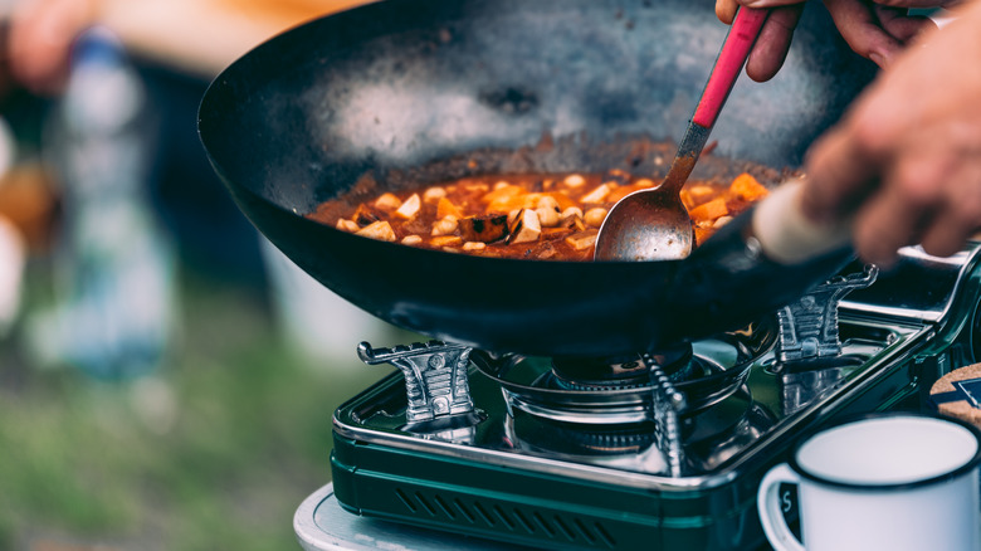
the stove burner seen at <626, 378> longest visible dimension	16.1 centimeters
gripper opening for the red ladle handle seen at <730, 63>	1.6 centimeters
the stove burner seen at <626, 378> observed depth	104.2 centimeters
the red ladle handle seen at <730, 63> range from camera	106.3 centimeters
